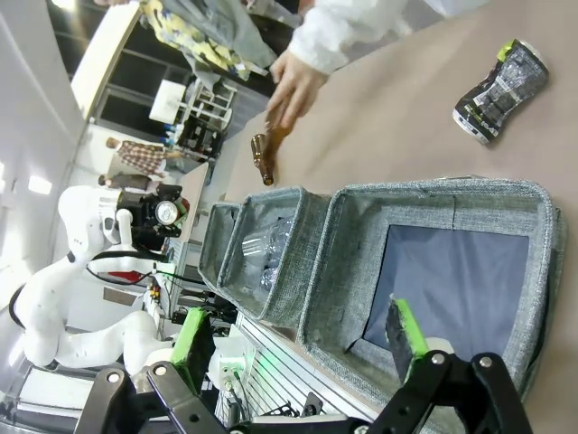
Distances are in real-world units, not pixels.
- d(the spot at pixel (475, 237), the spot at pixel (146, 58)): 595.8cm.
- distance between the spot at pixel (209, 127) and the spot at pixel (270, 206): 462.6cm.
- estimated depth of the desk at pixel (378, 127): 52.3cm.
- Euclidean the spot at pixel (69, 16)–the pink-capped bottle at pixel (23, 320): Not found.
